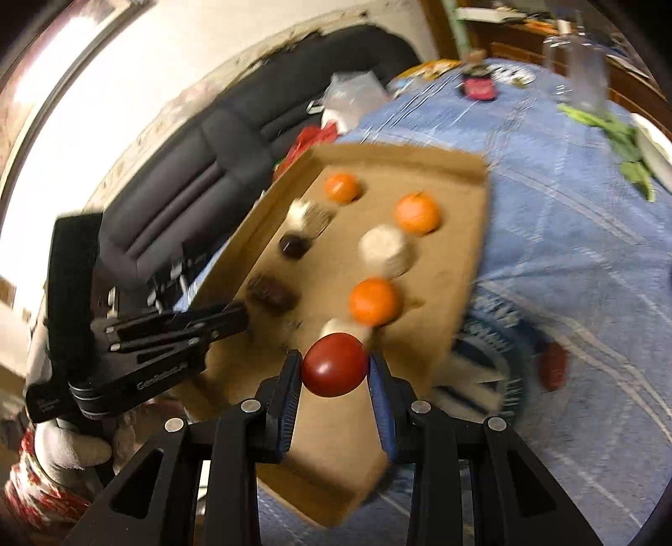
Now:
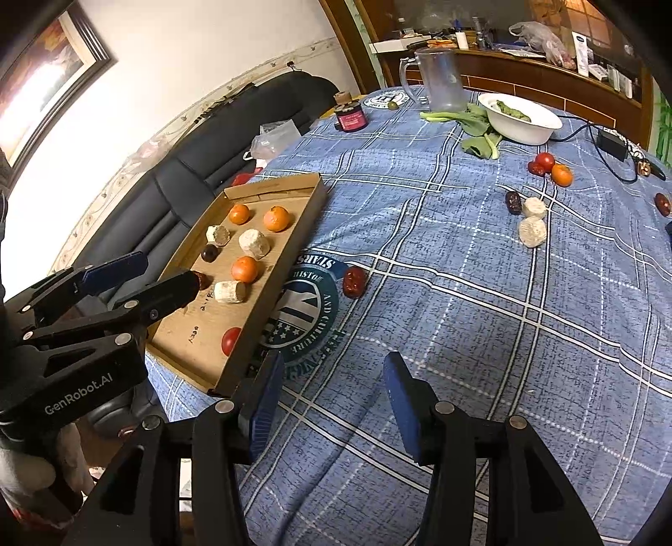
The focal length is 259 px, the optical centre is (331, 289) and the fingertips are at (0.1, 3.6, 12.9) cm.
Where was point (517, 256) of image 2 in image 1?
out of view
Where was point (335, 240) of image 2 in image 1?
[517, 277]
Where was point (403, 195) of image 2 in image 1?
[585, 225]
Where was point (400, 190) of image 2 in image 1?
[578, 215]
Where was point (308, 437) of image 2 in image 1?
out of view
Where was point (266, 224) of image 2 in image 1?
[404, 219]
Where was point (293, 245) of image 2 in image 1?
[465, 273]
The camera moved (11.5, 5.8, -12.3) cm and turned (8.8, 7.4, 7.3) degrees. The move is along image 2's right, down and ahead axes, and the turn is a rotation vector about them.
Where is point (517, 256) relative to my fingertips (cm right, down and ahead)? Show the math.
In image 1: out of view, so can't triangulate
Depth ≈ 20.5 cm
Right of the camera ≈ 18.3 cm
Down from the camera ≈ -3.3 cm
From the fingertips = (right, down, depth) − fingertips = (18.3, -3.3, 20.5) − (0.1, 3.6, 12.9) = (18.2, -6.9, 7.6) cm
Between the fingers? no
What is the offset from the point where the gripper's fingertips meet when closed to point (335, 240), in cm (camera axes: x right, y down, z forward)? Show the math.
In image 1: (517, 277)
Lens distortion: too large to triangulate
Depth ≈ 29.8 cm
Right of the camera ≈ 0.4 cm
Down from the camera ≈ -5.8 cm
From the fingertips = (right, down, depth) − fingertips = (0.4, -5.8, 29.8) − (0.1, 3.6, 12.9) = (0.3, -9.4, 16.9) cm
Between the fingers? no
